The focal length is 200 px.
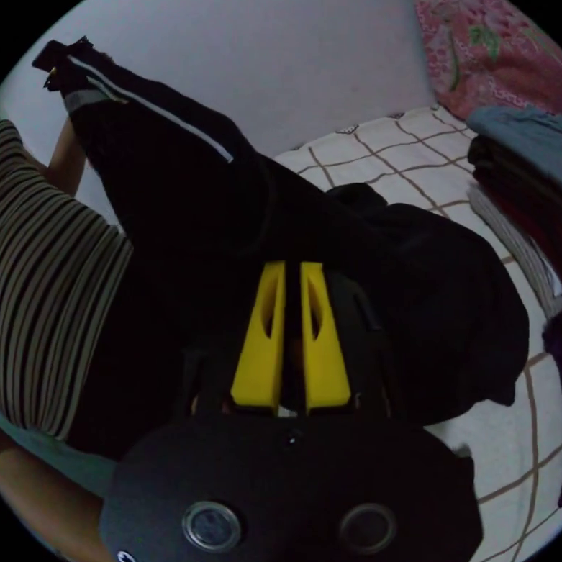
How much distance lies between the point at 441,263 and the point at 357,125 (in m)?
0.901

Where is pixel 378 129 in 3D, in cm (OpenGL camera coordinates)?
(44.1, 70.8, -71.9)

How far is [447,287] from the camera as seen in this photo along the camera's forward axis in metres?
0.244

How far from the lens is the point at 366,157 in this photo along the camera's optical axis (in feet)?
2.130

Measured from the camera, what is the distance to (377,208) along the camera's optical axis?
1.339ft

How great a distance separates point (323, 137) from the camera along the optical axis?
33.63 inches

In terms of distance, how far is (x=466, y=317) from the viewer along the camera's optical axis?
20.9 centimetres

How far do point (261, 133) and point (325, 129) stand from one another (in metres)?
0.320

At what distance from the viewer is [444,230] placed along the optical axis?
11.22 inches

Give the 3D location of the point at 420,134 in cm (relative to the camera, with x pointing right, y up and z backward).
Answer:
(59.0, 64.6, -60.8)

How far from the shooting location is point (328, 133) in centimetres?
84.5

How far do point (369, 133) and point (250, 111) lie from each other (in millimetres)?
567

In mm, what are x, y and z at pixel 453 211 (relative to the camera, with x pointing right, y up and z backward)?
(426, 178, -373)

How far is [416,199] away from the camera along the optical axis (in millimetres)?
443

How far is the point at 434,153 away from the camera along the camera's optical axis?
1.712ft
